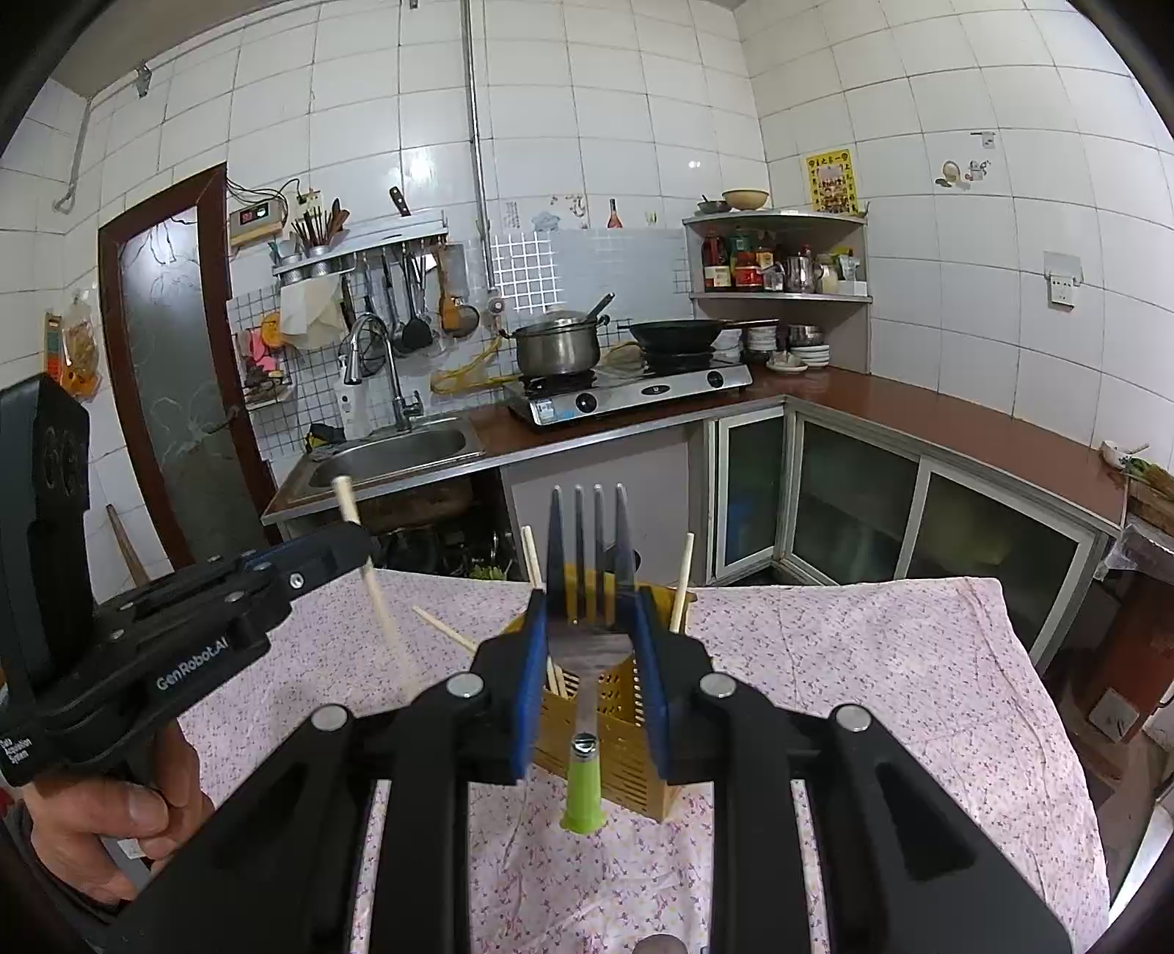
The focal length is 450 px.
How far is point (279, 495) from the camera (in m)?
1.003
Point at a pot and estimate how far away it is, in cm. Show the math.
Pixel: (564, 343)
Edge pixels: (555, 312), (576, 373)
Apparent span = sqrt((576 - 555)^2 + (373 - 312)^2) = 65 px
Real span: about 18.2 cm
Distance from the camera = focal length * real span / apparent span = 450 * 18.2 / 65 = 126.0 cm
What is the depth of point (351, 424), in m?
1.372
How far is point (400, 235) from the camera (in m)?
1.204
